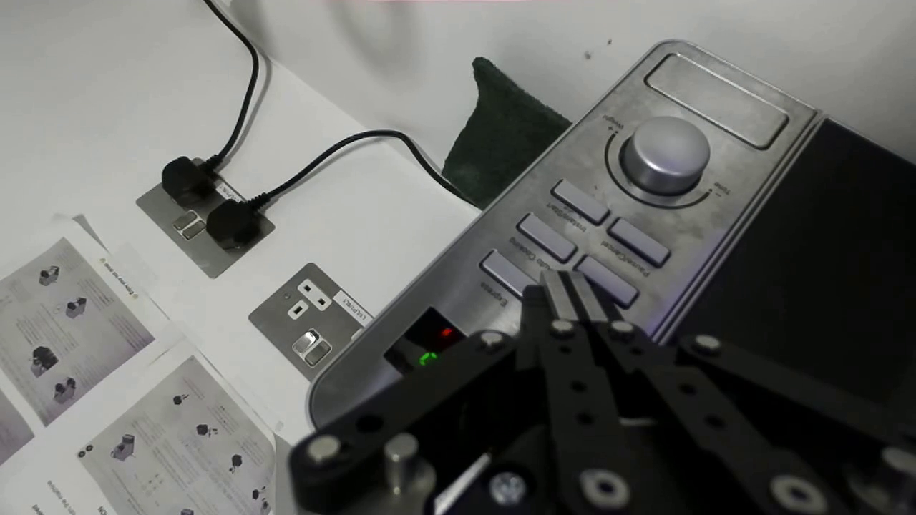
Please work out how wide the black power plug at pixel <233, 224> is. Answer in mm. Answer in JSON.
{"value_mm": 56}
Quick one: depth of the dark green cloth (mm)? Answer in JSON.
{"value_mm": 380}
